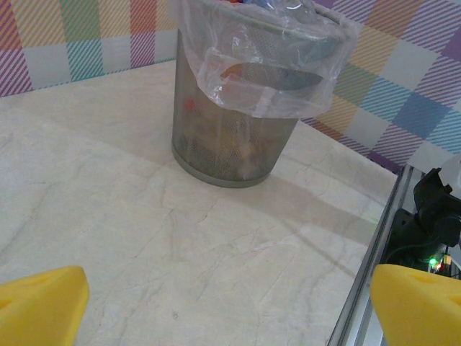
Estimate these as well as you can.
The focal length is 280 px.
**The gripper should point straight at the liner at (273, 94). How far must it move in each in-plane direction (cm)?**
6.1 right; 0.5 up

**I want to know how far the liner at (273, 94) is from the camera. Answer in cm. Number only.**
36.5

